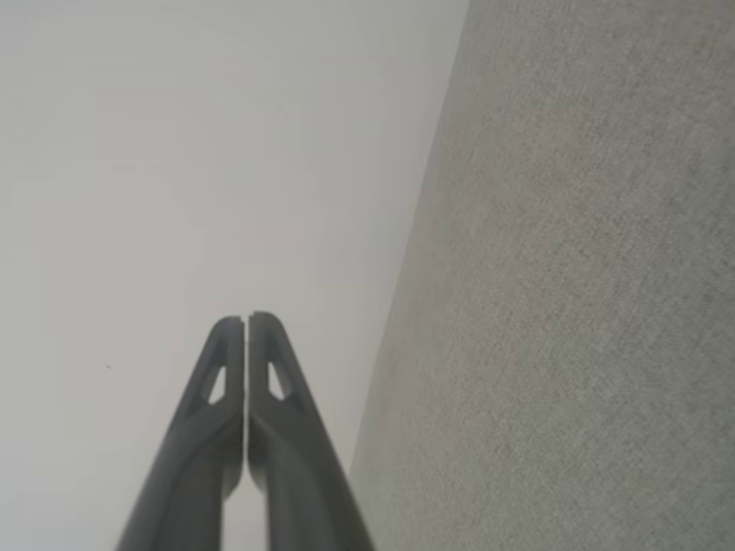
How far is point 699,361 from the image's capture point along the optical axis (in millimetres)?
188

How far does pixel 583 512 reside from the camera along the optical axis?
0.789ft

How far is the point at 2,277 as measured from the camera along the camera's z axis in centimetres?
51.3

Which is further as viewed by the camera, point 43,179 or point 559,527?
point 43,179

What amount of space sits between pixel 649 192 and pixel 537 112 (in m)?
0.085

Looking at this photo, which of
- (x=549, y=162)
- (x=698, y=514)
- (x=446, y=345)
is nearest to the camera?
(x=698, y=514)

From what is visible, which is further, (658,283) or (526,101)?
(526,101)

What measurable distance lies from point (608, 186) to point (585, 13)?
0.075 meters

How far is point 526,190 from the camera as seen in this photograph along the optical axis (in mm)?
283

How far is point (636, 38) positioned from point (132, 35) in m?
0.409

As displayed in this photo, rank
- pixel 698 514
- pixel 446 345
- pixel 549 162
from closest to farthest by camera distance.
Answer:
pixel 698 514 → pixel 549 162 → pixel 446 345

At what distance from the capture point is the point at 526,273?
282 millimetres

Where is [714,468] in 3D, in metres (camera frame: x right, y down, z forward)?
(0.098, 0.055, 0.184)

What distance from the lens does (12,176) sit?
0.469 metres

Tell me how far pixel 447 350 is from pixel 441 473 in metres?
0.084

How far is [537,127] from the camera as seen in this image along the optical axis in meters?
0.272

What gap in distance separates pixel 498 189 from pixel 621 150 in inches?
3.87

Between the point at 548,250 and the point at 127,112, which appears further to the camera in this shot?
the point at 127,112

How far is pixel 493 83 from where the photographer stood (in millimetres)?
325

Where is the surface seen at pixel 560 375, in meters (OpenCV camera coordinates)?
(0.079, 0.042, 0.255)

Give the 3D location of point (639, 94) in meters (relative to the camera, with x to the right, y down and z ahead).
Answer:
(0.092, -0.063, 0.207)

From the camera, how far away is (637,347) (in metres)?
0.212

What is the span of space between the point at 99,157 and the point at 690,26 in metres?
0.471
